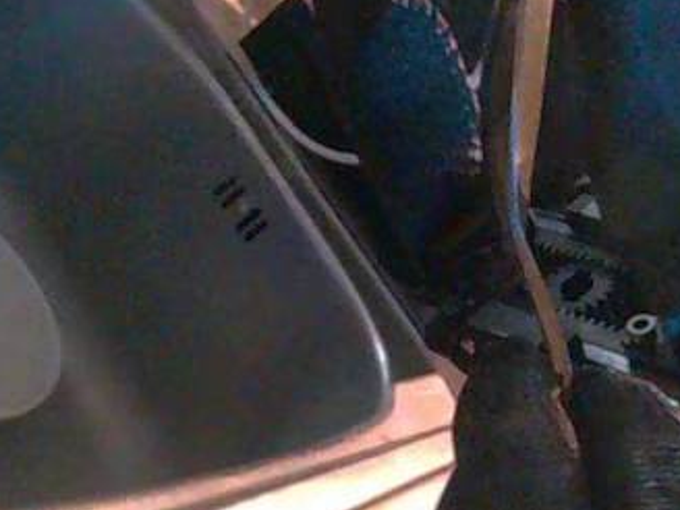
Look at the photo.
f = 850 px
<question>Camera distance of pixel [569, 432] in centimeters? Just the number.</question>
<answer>7.7</answer>
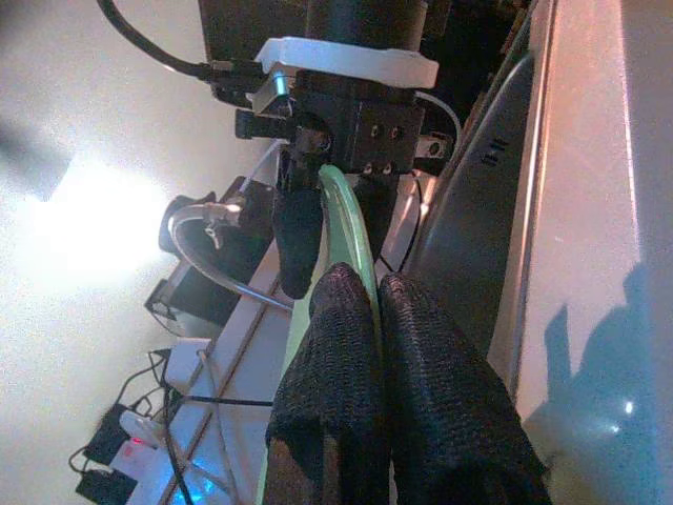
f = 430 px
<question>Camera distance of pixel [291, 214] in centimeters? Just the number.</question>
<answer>17.7</answer>
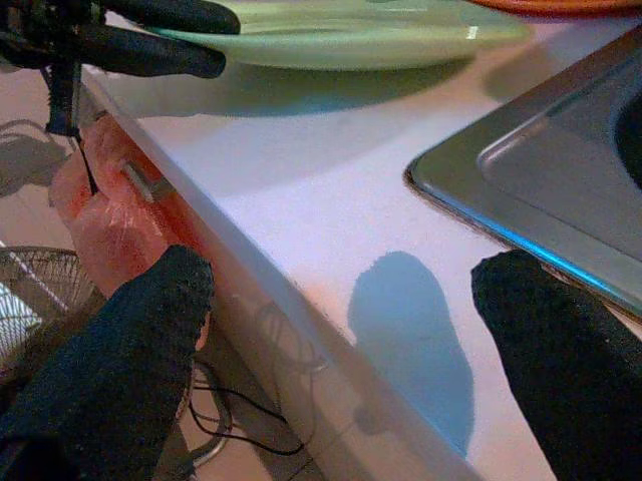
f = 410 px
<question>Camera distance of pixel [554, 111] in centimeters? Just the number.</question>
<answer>19.6</answer>
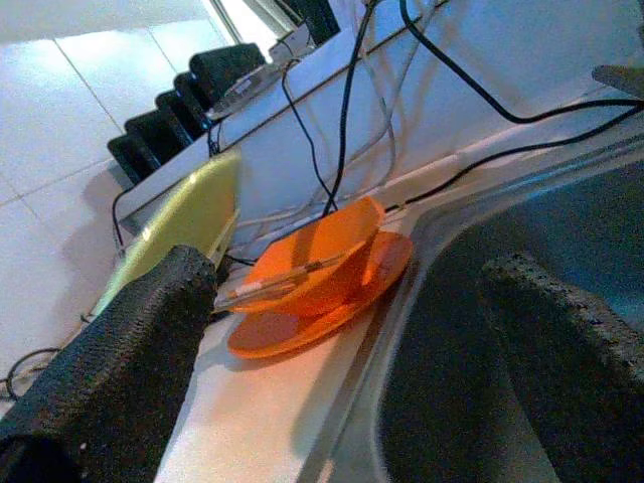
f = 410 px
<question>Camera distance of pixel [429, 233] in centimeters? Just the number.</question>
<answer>44.3</answer>
